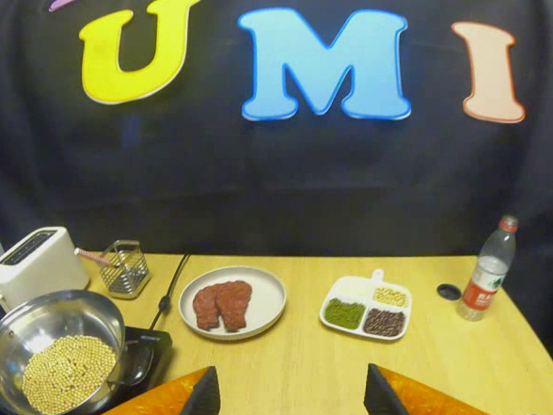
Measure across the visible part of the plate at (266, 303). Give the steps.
Actual size ≈ 20.9 cm
Edges: (179, 307), (285, 298)
Apparent size = √((285 − 179)² + (307 − 298)²) = 106 px
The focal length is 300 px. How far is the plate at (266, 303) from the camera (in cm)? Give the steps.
Distance from the camera = focal length × actual size ÷ apparent size = 300 × 20.9 ÷ 106 = 59.2 cm
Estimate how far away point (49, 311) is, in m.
0.39
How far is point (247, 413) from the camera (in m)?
0.36
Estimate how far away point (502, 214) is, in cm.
66.2
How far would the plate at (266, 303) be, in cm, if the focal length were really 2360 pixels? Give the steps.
Distance from the camera = focal length × actual size ÷ apparent size = 2360 × 20.9 ÷ 106 = 465.3 cm
